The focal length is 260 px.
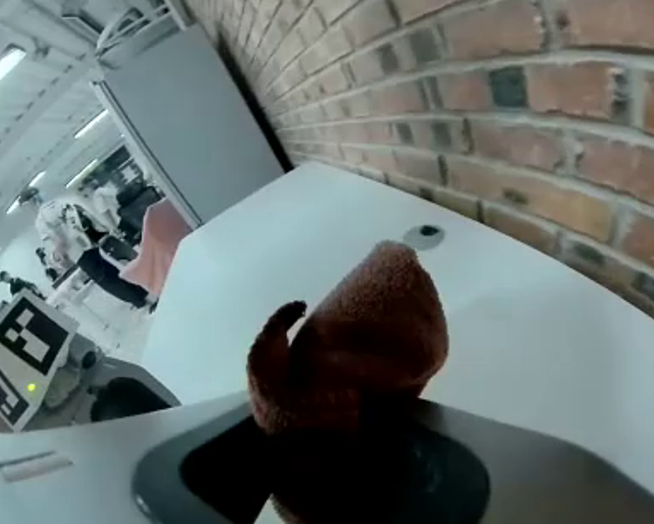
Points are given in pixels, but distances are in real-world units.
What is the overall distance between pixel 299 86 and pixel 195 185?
742 mm

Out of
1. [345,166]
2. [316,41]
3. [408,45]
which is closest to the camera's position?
[408,45]

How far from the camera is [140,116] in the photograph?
884 mm

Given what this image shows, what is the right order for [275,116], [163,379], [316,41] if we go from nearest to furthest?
[163,379] < [316,41] < [275,116]

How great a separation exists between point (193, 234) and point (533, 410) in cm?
101.0

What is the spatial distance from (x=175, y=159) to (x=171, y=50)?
505 mm

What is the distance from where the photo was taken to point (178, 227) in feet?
5.617

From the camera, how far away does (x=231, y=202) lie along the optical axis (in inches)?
47.79

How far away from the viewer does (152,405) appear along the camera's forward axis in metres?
0.209

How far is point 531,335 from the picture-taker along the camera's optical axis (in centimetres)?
19.4

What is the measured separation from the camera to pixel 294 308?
0.089 metres

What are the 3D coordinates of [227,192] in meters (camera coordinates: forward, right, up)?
(1.188, -0.486, 0.345)

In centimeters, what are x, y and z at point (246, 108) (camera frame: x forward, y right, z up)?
(107.1, -37.4, 72.6)

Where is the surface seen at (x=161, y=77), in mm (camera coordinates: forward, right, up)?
(855, -720, 811)

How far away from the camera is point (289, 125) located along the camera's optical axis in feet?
3.092

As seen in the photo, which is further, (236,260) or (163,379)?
(236,260)

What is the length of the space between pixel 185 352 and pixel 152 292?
1.871 metres

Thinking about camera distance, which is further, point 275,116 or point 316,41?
point 275,116

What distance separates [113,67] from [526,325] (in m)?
1.527

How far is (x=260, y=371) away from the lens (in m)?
0.073

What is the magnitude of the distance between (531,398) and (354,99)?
20.90 inches

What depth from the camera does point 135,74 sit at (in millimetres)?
799

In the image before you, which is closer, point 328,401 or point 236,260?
point 328,401
